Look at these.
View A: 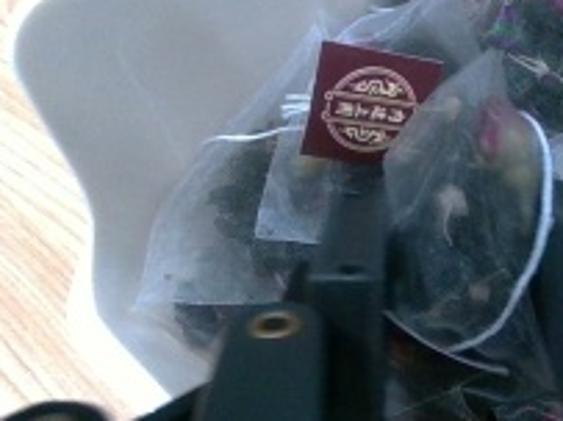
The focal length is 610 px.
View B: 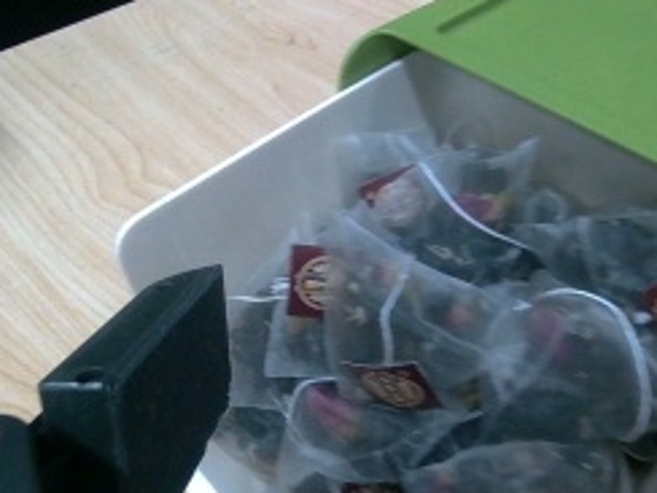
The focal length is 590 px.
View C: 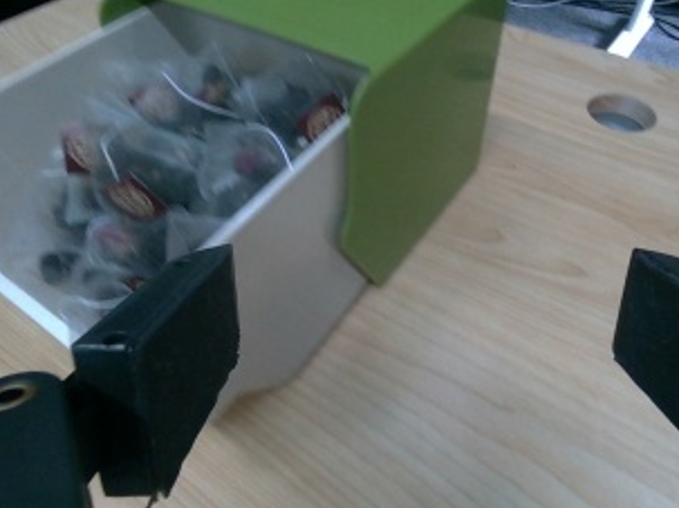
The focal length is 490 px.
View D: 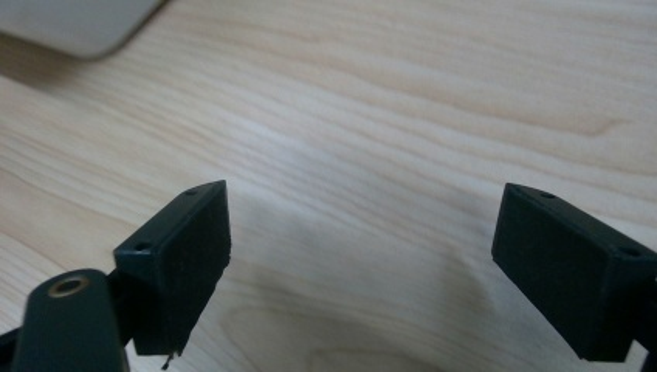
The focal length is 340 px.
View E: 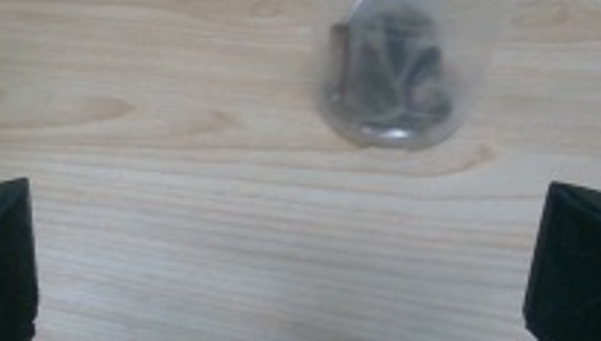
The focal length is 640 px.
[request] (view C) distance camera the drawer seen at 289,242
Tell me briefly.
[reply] Depth: 17.4cm.
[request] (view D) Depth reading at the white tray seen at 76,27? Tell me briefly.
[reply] About 15.0cm from the camera.
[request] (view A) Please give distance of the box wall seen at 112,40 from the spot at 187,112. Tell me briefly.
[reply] 2.2cm
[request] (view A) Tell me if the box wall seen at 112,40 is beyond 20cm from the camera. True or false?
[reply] False
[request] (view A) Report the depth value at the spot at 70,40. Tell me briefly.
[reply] Maybe 10.0cm.
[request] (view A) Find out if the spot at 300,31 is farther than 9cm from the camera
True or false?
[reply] True
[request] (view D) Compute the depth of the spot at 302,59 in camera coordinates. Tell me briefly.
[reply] Maybe 16.2cm.
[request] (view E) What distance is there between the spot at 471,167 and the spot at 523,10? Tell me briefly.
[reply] 7.6cm or so.
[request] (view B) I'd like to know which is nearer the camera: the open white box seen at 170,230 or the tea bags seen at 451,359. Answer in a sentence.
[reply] The tea bags are nearer.
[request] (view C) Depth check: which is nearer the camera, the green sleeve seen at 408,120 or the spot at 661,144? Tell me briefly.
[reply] Going with the green sleeve seen at 408,120.
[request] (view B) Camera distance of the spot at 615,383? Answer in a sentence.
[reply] It's 13.1cm away.
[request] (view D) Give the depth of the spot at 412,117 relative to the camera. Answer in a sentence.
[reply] It's roughly 14.2cm from the lens.
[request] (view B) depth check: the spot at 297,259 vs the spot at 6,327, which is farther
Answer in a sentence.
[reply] The spot at 6,327 is further.
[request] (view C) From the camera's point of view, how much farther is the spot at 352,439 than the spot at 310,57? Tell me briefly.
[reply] Roughly 2.9cm farther from the camera.
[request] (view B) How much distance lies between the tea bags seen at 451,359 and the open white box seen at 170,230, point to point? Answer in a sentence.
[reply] I get 8.3cm.
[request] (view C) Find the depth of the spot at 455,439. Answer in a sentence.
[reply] That's 21.0cm.
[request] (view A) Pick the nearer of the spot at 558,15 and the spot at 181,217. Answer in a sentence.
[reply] The nearer one is the spot at 558,15.
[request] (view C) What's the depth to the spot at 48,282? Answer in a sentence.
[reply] Its depth is about 21.6cm.
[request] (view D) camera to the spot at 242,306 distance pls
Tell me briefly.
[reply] Close to 11.0cm.
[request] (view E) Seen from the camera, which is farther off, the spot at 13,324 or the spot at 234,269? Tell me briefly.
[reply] Probably the spot at 234,269.
